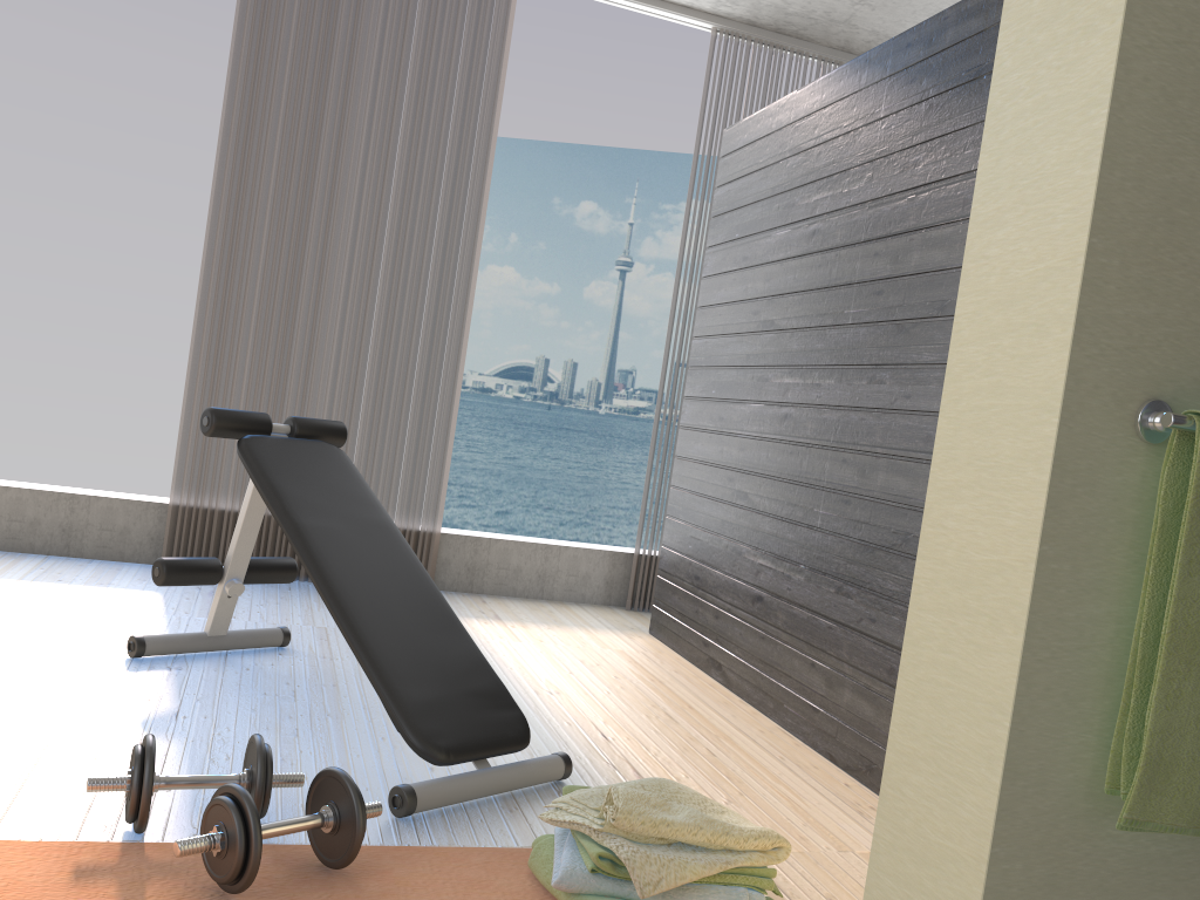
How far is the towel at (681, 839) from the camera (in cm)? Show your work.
Opposite edges: (589, 787), (771, 879)
Actual span ≈ 38.1 cm
Span in the image = √((771 - 589)² + (879 - 787)²) = 204 px
Focal length ≈ 1040 px
Distance = focal length × actual span / span in the image = 1040 × 38.1 / 204 = 194.2 cm
